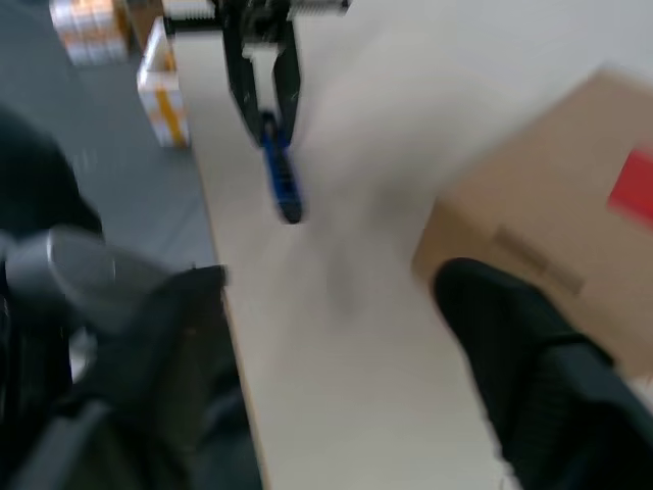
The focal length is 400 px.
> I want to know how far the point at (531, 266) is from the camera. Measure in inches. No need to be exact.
6in
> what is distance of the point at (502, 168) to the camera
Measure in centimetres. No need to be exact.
19cm
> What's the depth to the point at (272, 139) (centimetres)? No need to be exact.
25cm
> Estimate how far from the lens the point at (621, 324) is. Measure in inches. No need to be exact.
6in
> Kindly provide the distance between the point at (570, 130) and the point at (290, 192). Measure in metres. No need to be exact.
0.15m
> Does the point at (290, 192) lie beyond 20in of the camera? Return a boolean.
false
